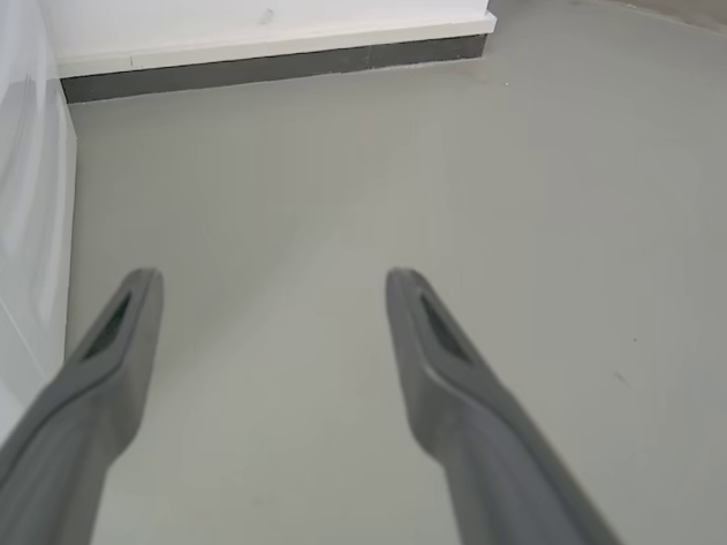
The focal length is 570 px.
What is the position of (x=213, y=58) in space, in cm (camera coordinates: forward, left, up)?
(84.1, 23.0, 33.1)

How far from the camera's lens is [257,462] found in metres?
0.516

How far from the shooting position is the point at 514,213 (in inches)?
30.53

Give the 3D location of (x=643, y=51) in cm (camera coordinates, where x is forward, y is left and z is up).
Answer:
(109.1, -49.3, 39.7)

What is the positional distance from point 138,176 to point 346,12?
407 mm

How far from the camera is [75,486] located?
6.7cm

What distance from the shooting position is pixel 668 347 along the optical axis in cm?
66.8

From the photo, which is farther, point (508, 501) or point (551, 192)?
point (551, 192)

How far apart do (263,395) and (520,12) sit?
959 mm

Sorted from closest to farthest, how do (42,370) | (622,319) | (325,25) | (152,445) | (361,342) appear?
1. (42,370)
2. (152,445)
3. (361,342)
4. (622,319)
5. (325,25)

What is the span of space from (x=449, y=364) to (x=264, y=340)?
0.520m

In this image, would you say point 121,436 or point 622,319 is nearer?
point 121,436

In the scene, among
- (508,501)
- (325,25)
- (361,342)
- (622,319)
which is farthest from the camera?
(325,25)

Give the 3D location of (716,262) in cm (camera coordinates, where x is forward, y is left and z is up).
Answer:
(76.0, -42.0, 1.4)

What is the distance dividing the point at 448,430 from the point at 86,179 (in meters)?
0.764

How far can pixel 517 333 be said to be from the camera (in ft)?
2.139

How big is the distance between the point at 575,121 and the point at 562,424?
0.520 metres

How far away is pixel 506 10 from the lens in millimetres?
1153

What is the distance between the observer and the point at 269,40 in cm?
84.8

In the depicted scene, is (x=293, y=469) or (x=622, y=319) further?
(x=622, y=319)

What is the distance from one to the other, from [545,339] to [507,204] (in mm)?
208

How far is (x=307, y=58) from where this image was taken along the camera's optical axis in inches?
35.42

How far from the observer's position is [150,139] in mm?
795
